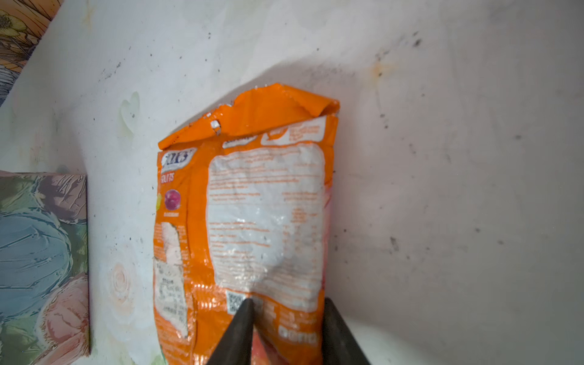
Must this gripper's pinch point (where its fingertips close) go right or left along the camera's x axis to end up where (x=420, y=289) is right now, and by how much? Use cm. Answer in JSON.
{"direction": "right", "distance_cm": 5.6}

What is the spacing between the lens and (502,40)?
0.07 m

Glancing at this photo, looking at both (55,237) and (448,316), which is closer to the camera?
(448,316)

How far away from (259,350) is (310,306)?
1.25 inches

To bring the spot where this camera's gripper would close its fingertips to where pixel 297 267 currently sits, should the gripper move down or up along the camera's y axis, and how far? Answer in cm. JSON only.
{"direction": "up", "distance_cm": 2.4}

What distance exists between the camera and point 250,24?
12.3 centimetres

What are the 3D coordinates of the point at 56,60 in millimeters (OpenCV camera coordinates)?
(-311, -164, 276)

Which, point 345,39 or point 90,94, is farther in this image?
point 90,94

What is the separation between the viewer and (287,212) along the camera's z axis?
0.08m

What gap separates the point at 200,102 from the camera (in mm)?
144

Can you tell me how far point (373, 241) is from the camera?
0.09 meters

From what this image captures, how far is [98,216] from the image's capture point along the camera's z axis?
0.23 m

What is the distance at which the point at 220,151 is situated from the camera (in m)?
0.10

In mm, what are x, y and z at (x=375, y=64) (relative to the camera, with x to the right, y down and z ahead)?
(40, -53, 91)

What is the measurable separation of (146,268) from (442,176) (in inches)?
8.87

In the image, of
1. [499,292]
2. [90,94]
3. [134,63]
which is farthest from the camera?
[90,94]

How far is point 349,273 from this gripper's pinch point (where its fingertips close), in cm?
3.2

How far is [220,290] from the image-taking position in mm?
91

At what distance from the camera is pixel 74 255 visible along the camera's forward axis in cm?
22.0

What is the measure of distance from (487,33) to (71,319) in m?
0.38

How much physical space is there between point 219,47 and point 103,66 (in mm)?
168

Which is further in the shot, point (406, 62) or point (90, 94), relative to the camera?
point (90, 94)

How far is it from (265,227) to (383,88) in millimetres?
76

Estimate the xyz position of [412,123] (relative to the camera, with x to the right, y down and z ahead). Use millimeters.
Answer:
(53, -26, 85)

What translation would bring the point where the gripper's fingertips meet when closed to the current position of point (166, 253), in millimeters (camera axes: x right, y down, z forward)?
(-67, -19, 17)

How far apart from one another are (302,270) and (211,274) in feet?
0.15

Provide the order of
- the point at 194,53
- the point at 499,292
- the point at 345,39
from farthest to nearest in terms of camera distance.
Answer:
the point at 194,53 → the point at 345,39 → the point at 499,292
